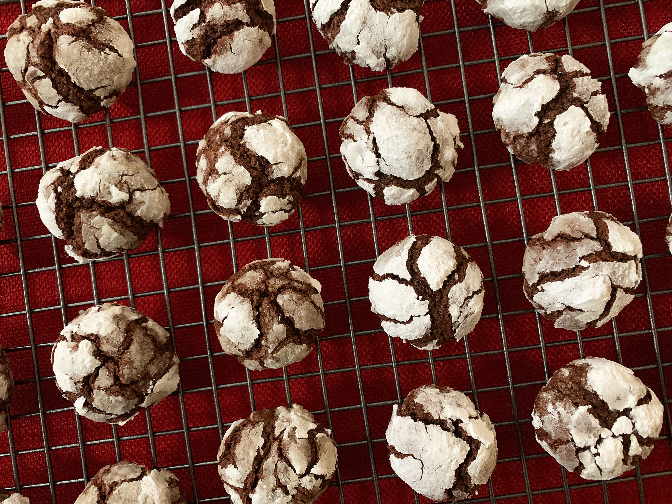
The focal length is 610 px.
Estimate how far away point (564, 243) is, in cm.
21.7
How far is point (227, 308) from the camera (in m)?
0.219
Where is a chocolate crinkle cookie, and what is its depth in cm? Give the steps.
Position in the image: (101, 202)
Opposite edges: (38, 207), (167, 197)
Size in the image = √((167 − 38)² + (207 − 197)²) = 129 px
Physical size ≈ 4.7 cm
Distance = focal length × physical size ÷ size in the image = 610 × 4.7 ÷ 129 = 22.2 cm
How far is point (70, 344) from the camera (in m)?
0.221
